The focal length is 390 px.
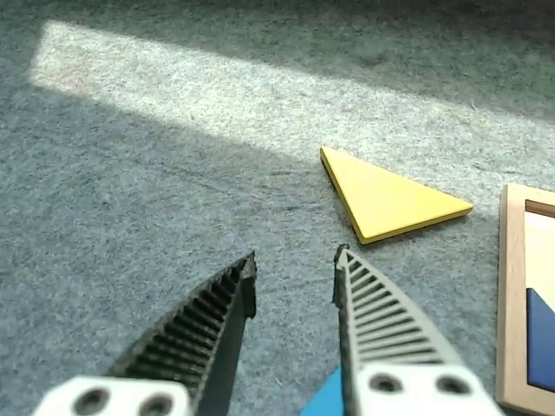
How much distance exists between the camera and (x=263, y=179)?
243 millimetres

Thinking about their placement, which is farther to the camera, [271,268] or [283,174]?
[283,174]

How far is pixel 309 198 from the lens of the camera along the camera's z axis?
236 millimetres

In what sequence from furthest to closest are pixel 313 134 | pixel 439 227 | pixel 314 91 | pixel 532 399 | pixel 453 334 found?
pixel 314 91 → pixel 313 134 → pixel 439 227 → pixel 453 334 → pixel 532 399

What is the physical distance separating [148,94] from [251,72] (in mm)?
76

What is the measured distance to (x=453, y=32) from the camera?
31.5 cm

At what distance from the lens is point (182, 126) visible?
266mm

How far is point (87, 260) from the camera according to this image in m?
0.216

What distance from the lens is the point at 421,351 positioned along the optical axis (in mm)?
84

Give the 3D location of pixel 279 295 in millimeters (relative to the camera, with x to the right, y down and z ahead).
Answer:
(1, 46, 205)

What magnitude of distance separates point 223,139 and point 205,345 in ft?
0.613

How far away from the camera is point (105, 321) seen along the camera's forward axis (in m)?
0.199

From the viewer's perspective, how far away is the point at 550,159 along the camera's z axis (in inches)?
9.83

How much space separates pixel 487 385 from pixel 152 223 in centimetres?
19.1

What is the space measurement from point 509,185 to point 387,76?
0.383 ft

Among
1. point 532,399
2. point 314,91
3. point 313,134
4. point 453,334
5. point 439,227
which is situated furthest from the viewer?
point 314,91

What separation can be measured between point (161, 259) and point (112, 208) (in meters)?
0.048

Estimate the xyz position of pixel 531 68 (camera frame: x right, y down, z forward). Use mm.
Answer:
(190, -105, 293)

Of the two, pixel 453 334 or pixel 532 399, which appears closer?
pixel 532 399

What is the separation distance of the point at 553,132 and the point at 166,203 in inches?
10.10

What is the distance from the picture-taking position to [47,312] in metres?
0.202

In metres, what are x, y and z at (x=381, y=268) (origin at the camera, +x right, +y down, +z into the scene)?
(0.057, 0.033, 0.212)

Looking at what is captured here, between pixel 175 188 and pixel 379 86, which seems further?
pixel 379 86
